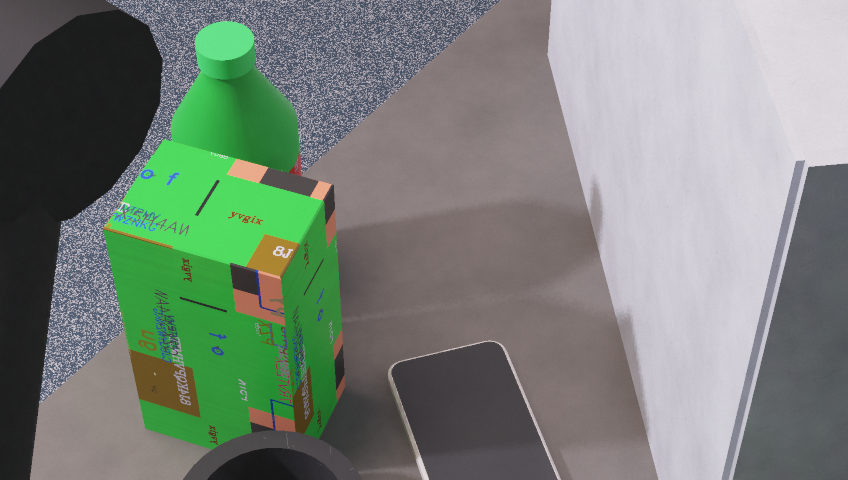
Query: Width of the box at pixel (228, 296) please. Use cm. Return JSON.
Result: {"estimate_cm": 11.3}
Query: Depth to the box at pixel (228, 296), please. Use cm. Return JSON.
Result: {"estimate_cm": 80.7}
